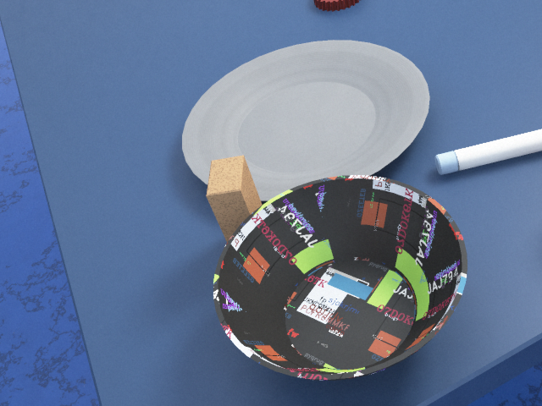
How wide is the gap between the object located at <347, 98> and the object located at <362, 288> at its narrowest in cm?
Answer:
3.2
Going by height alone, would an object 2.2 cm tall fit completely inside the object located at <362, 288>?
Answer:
Yes.
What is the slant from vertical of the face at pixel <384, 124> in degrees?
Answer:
69
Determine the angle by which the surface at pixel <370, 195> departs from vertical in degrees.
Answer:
29
